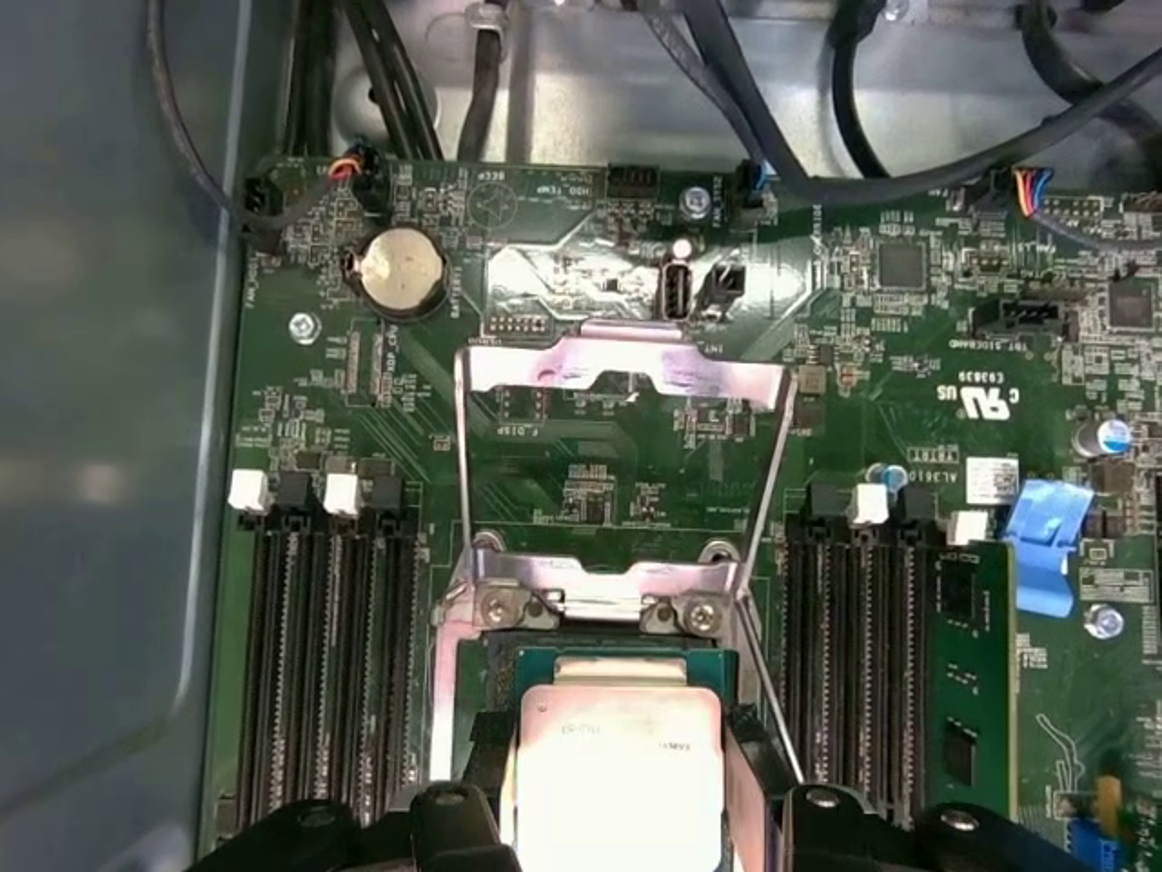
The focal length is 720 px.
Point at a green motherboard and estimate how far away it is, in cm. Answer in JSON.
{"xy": [950, 340], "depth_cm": 17.7}
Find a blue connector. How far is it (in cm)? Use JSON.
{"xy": [1050, 509], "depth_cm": 16.6}
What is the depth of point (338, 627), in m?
0.166
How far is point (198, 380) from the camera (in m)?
0.162
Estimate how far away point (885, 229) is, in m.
0.179
